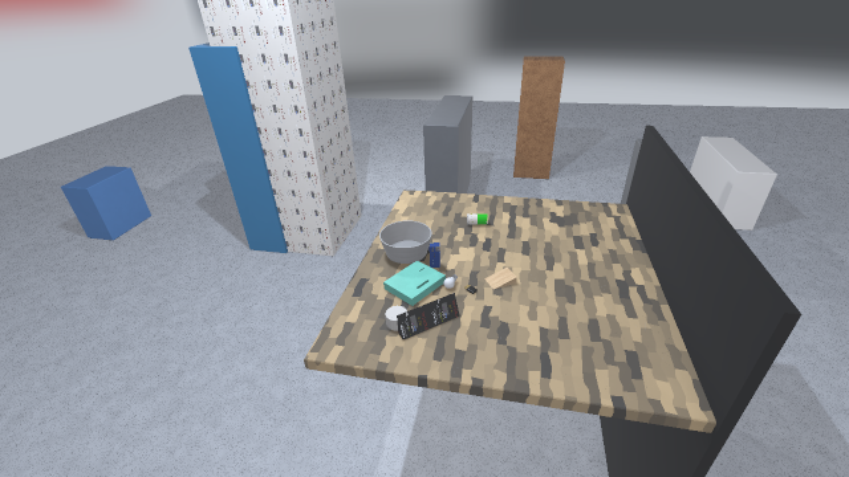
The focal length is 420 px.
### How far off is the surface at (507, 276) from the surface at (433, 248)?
7.8 inches.

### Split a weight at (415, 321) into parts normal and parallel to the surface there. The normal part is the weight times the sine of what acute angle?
24 deg.

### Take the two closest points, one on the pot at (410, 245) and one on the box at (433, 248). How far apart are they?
0.6 inches.

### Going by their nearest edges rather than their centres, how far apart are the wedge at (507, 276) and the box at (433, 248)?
4.7 inches.

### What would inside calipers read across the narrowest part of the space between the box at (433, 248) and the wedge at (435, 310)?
6.5 inches.

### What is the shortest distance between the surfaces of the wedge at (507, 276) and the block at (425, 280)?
3.9 inches.

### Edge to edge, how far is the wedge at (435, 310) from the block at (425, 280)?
2.5 inches.

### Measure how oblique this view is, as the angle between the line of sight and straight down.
58 deg.

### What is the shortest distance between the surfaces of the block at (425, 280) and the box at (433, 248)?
0.7 inches.

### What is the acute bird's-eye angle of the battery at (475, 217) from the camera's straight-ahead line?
86 deg.

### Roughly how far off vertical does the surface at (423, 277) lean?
89 deg.

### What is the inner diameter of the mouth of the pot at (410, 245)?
5.3 inches.

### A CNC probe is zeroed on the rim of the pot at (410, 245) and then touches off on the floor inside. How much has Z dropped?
2.2 inches.

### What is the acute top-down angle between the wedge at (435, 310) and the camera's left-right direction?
29 deg.

